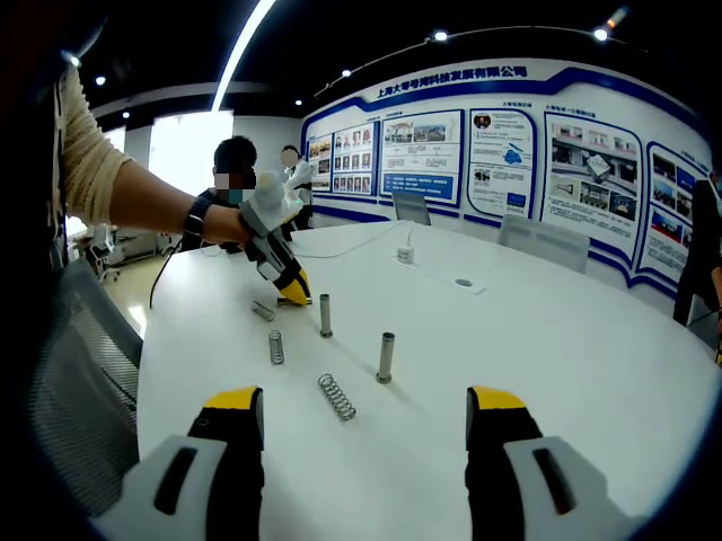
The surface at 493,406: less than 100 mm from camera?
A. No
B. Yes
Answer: B
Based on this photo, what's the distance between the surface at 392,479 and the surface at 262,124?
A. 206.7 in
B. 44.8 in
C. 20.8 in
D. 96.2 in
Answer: A
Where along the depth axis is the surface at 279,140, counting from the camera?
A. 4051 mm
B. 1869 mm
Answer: A
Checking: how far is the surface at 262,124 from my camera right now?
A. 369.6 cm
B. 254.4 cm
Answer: A
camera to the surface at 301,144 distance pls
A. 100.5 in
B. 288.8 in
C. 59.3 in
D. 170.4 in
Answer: D
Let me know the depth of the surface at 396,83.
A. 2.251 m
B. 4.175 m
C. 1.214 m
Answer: A
